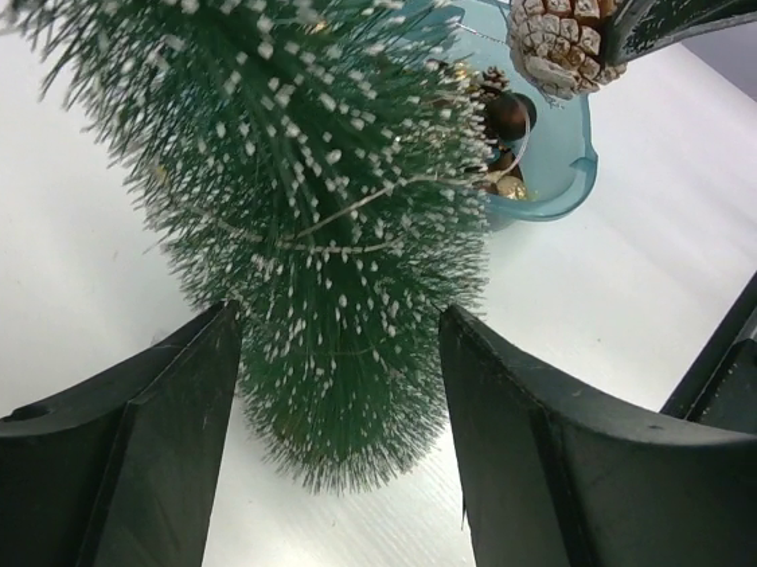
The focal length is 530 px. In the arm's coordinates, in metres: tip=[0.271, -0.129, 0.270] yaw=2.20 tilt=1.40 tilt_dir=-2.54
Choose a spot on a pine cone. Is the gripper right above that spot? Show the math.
Pine cone: at (555, 40)
Where the gripper would land: (278, 457)
Error right in the picture ≈ 0.061 m
Error up in the picture ≈ 0.078 m
Picture right, in the arm's axes = (cos(yaw), sin(yaw)) = (cos(2.20), sin(2.20)) = (-0.589, 0.808)
Picture up, in the arm's axes = (-sin(yaw), cos(yaw)) = (-0.808, -0.589)
Move = error right * picture right + error up * picture up = 0.061 * (-0.589, 0.808) + 0.078 * (-0.808, -0.589) = (-0.099, 0.003) m
Goal = tip + move = (0.271, -0.129) + (-0.099, 0.003) = (0.172, -0.126) m
Length of the move = sqrt((-0.099)^2 + 0.003^2) = 0.099 m
Lined up (within 0.02 m)? 0.099 >= 0.02, so no
